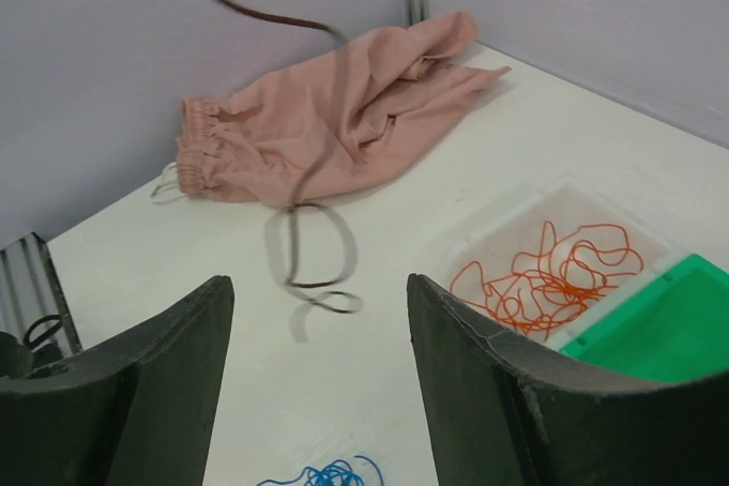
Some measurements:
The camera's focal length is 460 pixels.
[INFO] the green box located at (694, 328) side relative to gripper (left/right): Right.
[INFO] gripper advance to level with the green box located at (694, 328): 98 millimeters.
